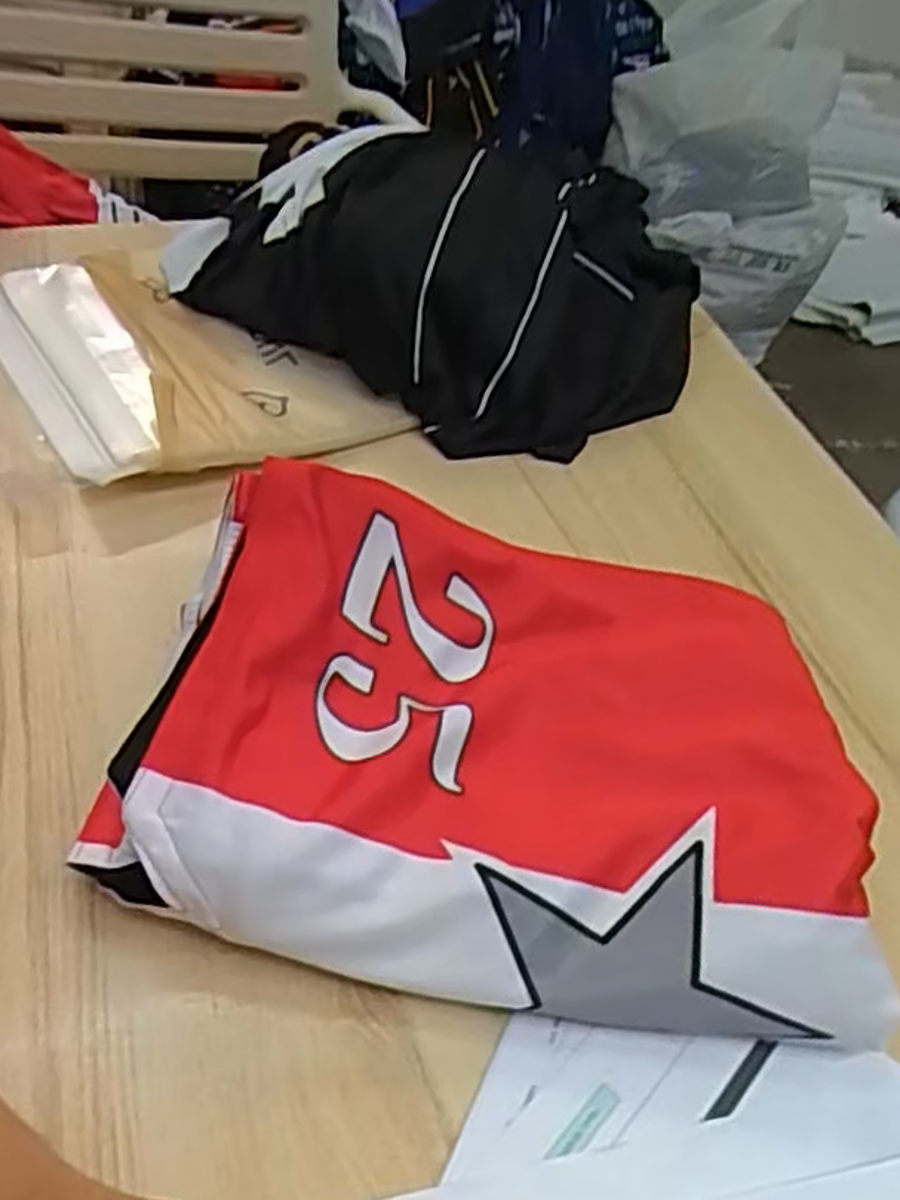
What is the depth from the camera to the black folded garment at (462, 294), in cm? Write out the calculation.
Edges: (164, 253), (689, 368)
Actual size across the line of sight ≈ 33.5 cm
Size in the image = sqrt((689 - 164)^2 + (368 - 253)^2) = 537 px
Focal length ≈ 1000 px
Depth = focal length * actual size / size in the image = 1000 * 33.5 / 537 = 62.4 cm
